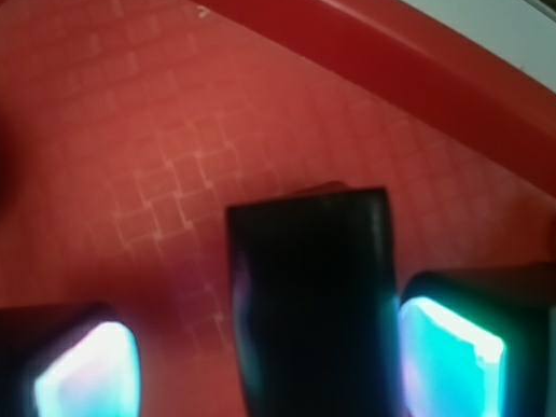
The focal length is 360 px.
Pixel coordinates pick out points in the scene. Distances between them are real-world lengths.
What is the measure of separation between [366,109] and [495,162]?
0.133 feet

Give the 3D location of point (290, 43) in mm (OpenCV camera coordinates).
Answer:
(3, -44, 94)

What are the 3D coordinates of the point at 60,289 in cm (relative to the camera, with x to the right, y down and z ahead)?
(-5.6, 2.1, 8.9)

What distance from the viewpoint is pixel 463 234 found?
0.10 m

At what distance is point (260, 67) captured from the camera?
95 mm

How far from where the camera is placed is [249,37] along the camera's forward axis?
0.311 feet

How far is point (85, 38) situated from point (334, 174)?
77mm

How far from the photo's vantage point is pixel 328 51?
0.300 ft

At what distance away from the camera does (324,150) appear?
0.10 meters

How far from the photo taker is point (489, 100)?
3.34 inches

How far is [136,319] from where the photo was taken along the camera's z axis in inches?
3.56

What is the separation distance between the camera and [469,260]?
10.0cm

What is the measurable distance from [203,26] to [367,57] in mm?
45

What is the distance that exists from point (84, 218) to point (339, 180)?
0.07 meters

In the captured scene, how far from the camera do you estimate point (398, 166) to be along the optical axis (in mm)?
98

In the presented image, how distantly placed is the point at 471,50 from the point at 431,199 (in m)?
0.04

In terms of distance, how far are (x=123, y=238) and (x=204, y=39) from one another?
0.06m

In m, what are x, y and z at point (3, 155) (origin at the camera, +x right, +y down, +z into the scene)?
(-0.072, -0.014, 0.087)
